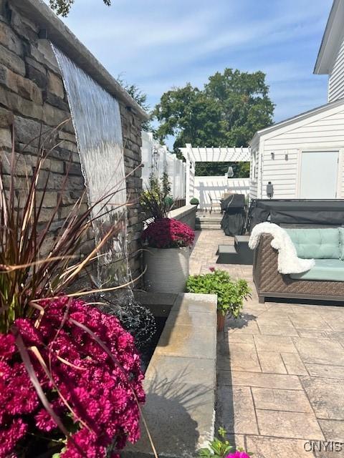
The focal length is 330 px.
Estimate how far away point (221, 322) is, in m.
3.227
